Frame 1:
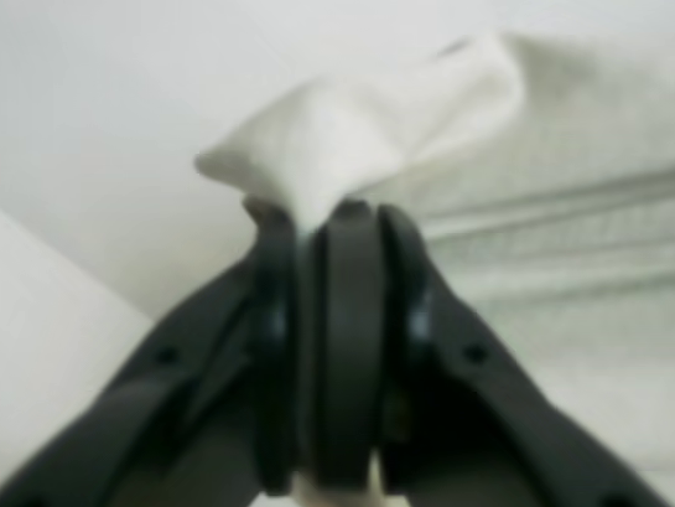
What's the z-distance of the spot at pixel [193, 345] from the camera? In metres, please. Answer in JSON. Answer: {"value_m": 0.087}
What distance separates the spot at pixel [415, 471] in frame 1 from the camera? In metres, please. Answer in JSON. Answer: {"value_m": 0.096}
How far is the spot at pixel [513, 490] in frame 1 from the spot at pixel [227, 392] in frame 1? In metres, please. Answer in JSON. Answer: {"value_m": 0.037}
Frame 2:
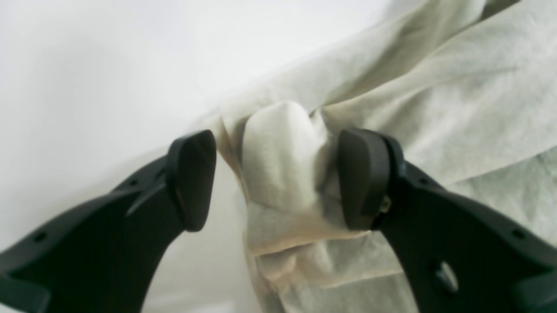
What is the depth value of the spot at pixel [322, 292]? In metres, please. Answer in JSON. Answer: {"value_m": 0.132}
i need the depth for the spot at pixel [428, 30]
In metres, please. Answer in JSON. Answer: {"value_m": 0.116}
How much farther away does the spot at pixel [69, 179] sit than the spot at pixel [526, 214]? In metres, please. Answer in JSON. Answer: {"value_m": 0.045}
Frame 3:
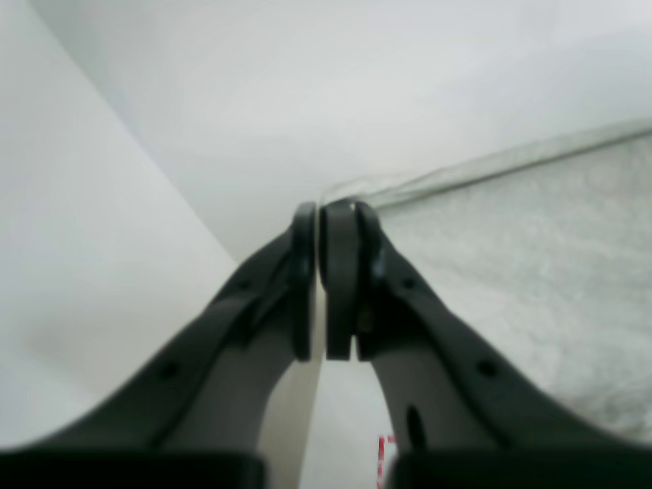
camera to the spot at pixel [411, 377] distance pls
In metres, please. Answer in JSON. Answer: {"value_m": 0.078}
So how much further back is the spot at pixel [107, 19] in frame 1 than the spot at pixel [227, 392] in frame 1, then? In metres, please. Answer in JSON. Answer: {"value_m": 0.431}
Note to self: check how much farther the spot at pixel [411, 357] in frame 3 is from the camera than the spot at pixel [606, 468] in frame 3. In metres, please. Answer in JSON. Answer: {"value_m": 0.039}
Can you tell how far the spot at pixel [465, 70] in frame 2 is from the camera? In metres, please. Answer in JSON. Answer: {"value_m": 0.102}
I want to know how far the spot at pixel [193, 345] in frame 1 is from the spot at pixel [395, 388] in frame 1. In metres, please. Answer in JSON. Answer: {"value_m": 0.029}
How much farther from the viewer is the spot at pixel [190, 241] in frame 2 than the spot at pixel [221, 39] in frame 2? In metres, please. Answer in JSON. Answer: {"value_m": 0.031}
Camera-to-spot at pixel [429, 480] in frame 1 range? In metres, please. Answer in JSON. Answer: {"value_m": 0.093}
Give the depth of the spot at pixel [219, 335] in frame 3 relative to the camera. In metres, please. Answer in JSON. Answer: {"value_m": 0.069}
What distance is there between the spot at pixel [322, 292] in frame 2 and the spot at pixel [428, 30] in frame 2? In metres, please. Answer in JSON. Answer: {"value_m": 0.148}
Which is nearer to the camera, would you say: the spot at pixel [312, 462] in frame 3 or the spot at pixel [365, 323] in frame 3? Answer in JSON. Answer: {"value": "spot at pixel [365, 323] in frame 3"}
